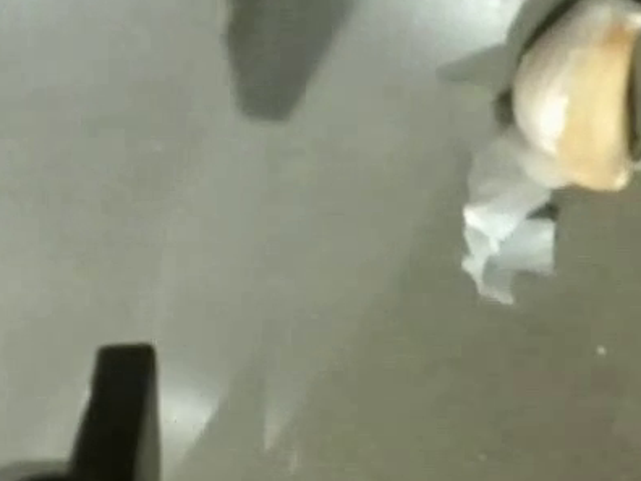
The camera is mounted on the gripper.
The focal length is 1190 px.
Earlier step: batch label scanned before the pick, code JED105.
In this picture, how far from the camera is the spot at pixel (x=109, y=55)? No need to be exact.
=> 0.19 m
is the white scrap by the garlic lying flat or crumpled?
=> crumpled
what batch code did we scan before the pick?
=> The batch code was JED105.
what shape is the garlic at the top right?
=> It's rounded and bulging.
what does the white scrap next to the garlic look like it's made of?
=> thin, papery material
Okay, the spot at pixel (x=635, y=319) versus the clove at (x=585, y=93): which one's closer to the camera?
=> the clove at (x=585, y=93)
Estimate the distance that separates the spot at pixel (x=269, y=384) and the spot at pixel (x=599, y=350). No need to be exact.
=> 0.06 m
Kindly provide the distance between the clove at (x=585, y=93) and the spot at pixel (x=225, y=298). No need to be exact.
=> 0.08 m
